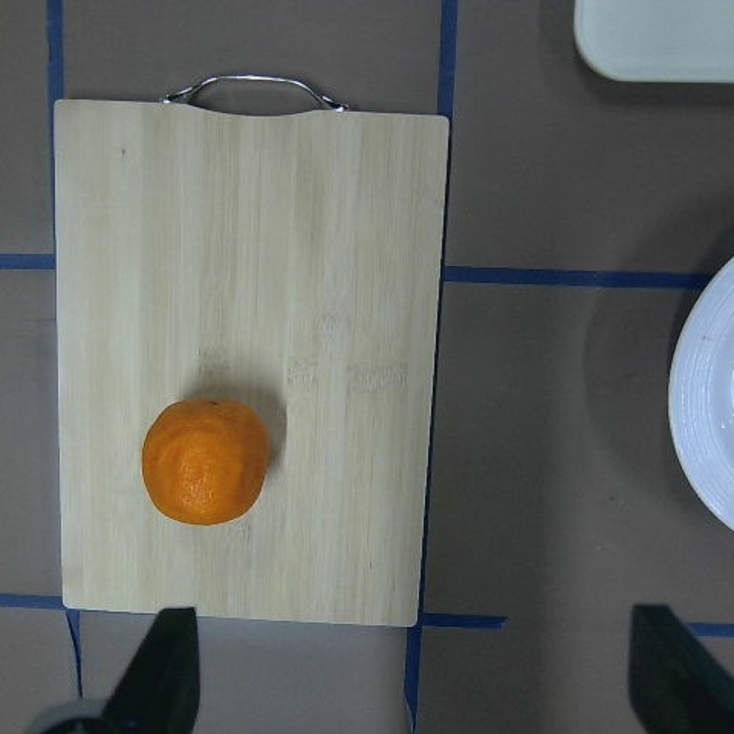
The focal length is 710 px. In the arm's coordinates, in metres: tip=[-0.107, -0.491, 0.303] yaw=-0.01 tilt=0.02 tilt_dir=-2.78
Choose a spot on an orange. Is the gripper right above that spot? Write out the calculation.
Orange: at (207, 447)
Where the gripper would land: (382, 402)
Error right in the image ≈ -0.101 m
Error up in the image ≈ -0.013 m
Image right, in the arm's axes = (cos(yaw), sin(yaw)) = (cos(-0.01), sin(-0.01)) = (1.000, -0.010)
Image up, in the arm's axes = (-sin(yaw), cos(yaw)) = (0.010, 1.000)
Move = error right × image right + error up × image up = -0.101 × (1.000, -0.010) + (-0.013) × (0.010, 1.000) = (-0.101, -0.012) m
Goal = tip + move = (-0.107, -0.491) + (-0.101, -0.012) = (-0.208, -0.503) m
Distance to move = √((-0.101)² + (-0.012)²) = 0.102 m
Lined up (within 0.02 m)? 0.102 ≥ 0.02, so no
